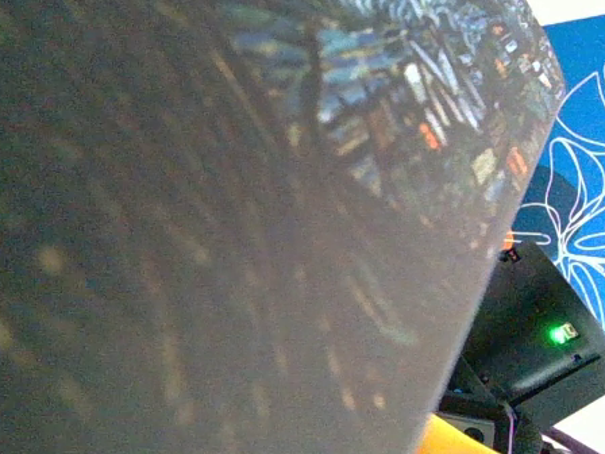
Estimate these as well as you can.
Let me know the depth of pixel 523,218. Answer in m. A rough figure will do. Number only.
0.62
In this picture, how far from the camera is pixel 542,392, in m? A rough figure will do. Number only.
0.22
Estimate how far pixel 211,260 lies from pixel 539,242 in the physical scene. Answer in m. A rough figure will do. Number only.
0.63
Pixel 211,260 or pixel 585,34, farther from camera?
pixel 585,34
quick q: pixel 580,162 under 0.41 meters from the cam? (Y/N)
N
